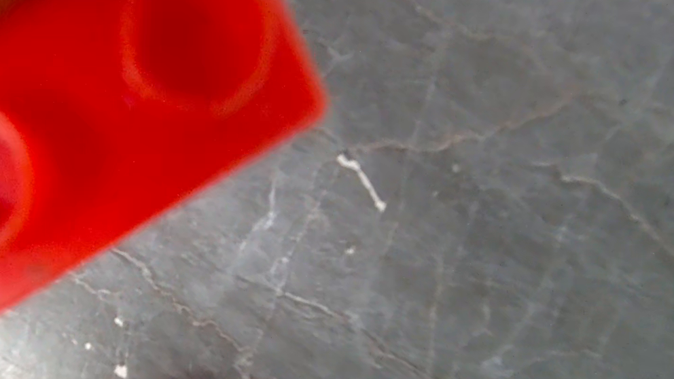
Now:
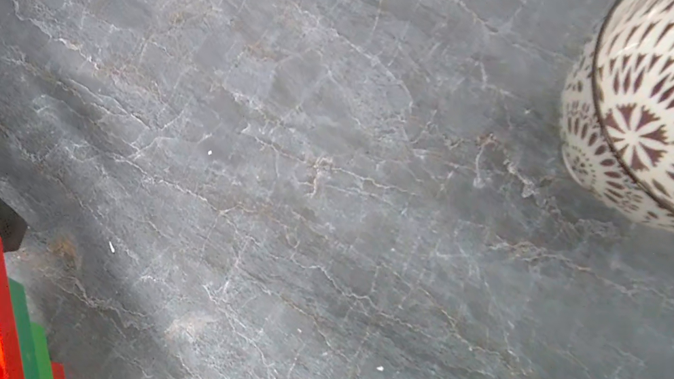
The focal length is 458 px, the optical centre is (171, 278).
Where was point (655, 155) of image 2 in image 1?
out of view
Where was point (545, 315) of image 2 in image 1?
out of view
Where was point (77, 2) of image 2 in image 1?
out of view
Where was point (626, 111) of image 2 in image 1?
out of view
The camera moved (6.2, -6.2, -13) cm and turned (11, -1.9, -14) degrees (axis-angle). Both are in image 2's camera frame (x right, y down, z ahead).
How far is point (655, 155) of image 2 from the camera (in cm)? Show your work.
In image 1: out of view, so can't triangulate
Depth by eye ~ 22.3 cm
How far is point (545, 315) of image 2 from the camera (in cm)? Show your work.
In image 1: out of view, so can't triangulate
Depth by eye ~ 23.2 cm
